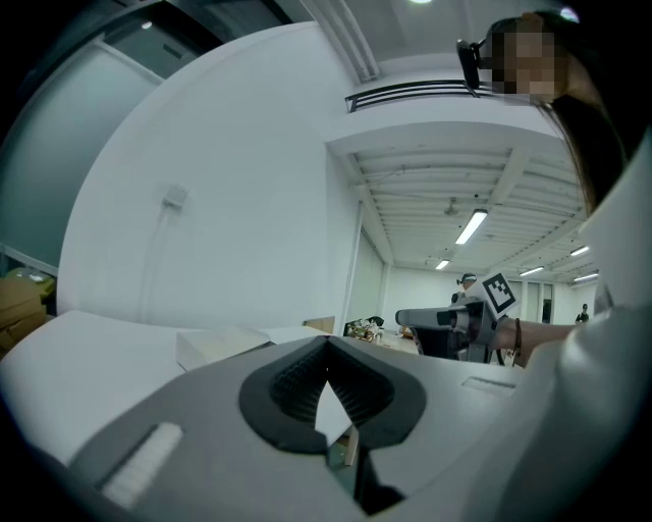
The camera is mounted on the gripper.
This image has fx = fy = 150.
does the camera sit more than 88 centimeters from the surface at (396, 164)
yep
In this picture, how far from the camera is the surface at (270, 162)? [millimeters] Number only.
838
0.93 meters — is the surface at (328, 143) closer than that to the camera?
nope
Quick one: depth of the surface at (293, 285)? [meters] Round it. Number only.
1.13
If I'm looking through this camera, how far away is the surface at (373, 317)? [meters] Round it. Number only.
4.38
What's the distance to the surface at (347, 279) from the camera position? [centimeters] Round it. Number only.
205
